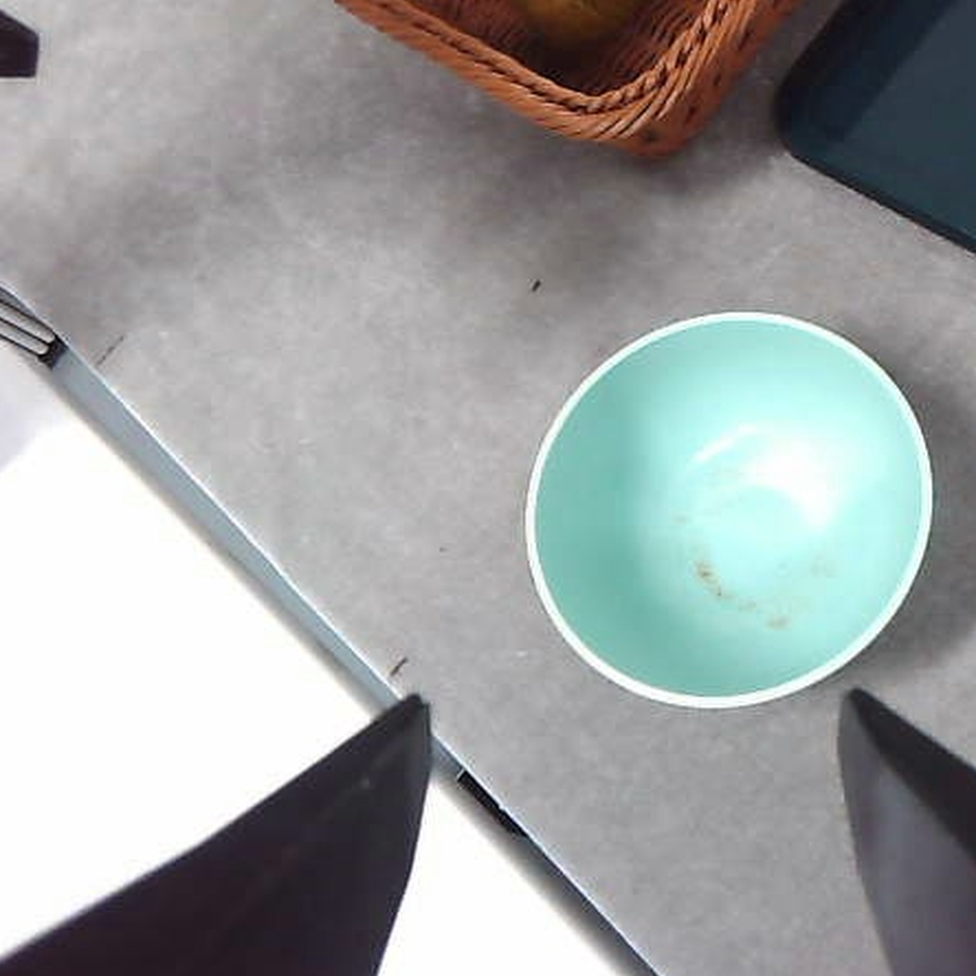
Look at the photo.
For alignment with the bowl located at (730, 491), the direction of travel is right.
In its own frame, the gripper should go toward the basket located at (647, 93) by 0 centimetres right and 7 centimetres up.
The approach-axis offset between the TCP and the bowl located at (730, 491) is 22 centimetres.
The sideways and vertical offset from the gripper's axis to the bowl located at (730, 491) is 3 centimetres right and 5 centimetres down.
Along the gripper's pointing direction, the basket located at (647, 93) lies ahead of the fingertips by 25 centimetres.
